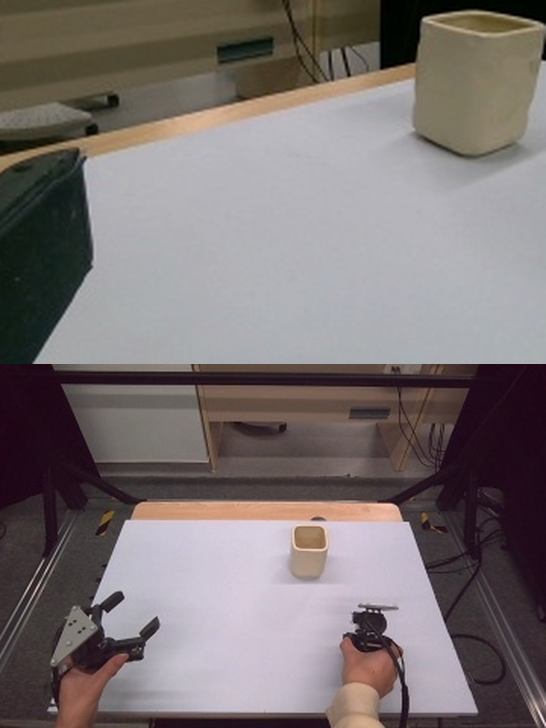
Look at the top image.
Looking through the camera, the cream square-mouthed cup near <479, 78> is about 400 mm away.
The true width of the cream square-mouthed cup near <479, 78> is 98 mm.
